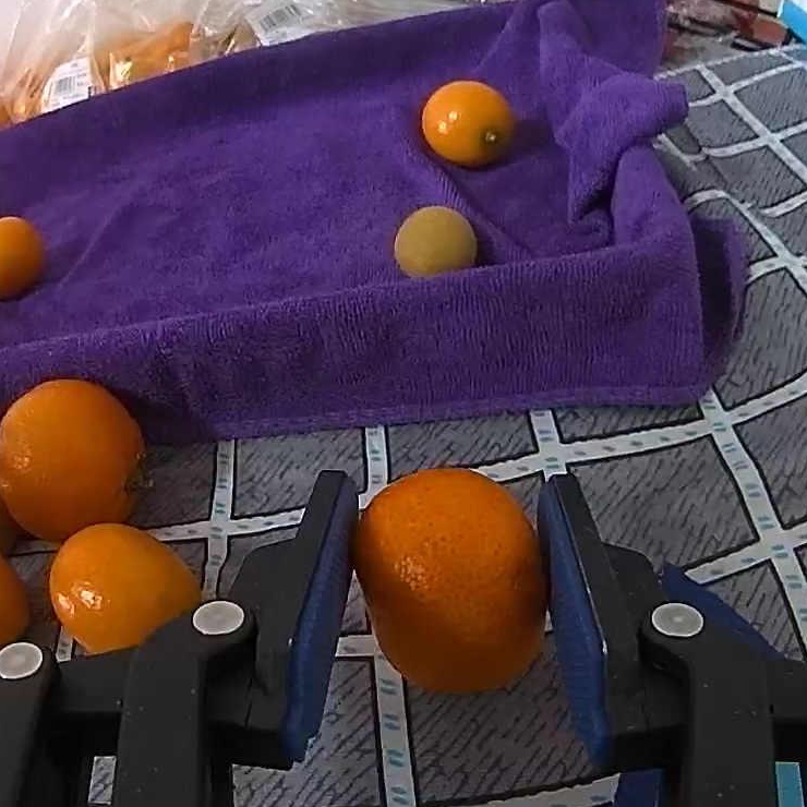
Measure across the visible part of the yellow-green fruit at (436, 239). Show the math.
True span ~ 2.3 cm
Edges: (394, 247), (473, 233)
Span in the image = sqrt((473 - 394)**2 + (247 - 233)**2) = 80 px
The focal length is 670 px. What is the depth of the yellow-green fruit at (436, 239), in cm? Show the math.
Distance from the camera = focal length * true span / span in the image = 670 * 2.3 / 80 = 19.3 cm
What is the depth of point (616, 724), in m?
0.064
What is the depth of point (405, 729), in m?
0.112
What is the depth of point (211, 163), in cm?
29.0
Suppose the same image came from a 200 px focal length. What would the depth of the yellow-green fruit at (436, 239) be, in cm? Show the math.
Distance from the camera = focal length * true span / span in the image = 200 * 2.3 / 80 = 5.7 cm
